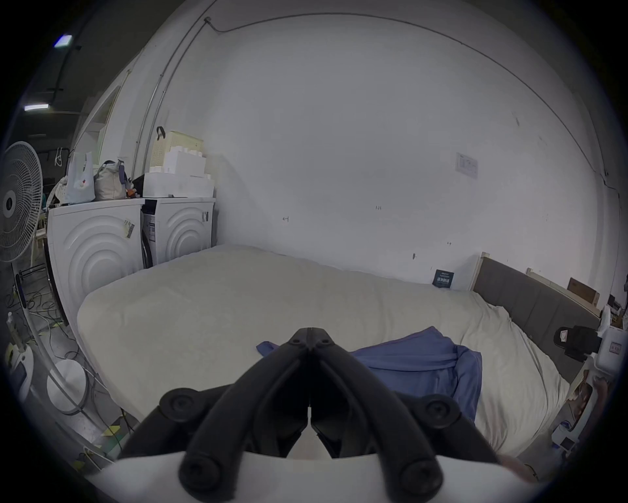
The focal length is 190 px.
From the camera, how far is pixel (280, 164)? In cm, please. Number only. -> 126
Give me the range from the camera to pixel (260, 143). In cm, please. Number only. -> 125
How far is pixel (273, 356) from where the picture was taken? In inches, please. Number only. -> 3
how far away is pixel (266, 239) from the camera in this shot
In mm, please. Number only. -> 1395
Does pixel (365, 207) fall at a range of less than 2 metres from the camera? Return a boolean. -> true
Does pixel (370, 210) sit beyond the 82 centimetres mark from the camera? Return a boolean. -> true
